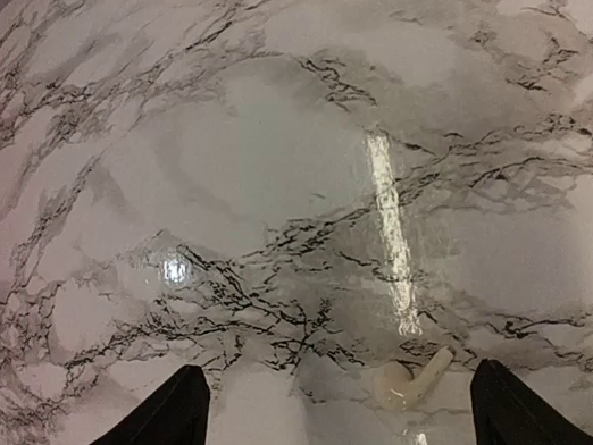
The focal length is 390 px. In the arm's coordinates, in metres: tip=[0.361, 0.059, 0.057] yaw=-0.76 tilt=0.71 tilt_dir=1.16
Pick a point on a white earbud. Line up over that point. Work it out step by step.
White earbud: at (397, 391)
Where the gripper would land: (377, 352)
Offset right in the image ≈ 0.007 m
Offset up in the image ≈ -0.015 m
Image right, in the arm's axes = (cos(yaw), sin(yaw)) = (cos(-0.76), sin(-0.76)) = (0.725, -0.689)
Image up, in the arm's axes = (-sin(yaw), cos(yaw)) = (0.689, 0.725)
Move = offset right × image right + offset up × image up = 0.007 × (0.725, -0.689) + (-0.015) × (0.689, 0.725) = (-0.005, -0.016) m
Target = tip + move = (0.361, 0.059) + (-0.005, -0.016) = (0.356, 0.043) m
Length of the move = √((-0.005)² + (-0.016)²) = 0.017 m
Lined up before moving (within 0.02 m)? 0.017 < 0.02, so yes
